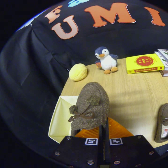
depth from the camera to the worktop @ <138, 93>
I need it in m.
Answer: The camera is 0.332 meters from the worktop @ <138, 93>.
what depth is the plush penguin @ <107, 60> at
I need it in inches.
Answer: That's 19.6 inches.
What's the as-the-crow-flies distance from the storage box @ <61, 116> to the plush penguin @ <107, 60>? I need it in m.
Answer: About 0.501 meters apart.
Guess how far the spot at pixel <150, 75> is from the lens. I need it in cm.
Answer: 34.6 centimeters or so.
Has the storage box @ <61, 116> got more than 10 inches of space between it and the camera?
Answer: Yes
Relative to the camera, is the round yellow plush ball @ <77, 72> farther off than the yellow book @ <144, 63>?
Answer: Yes
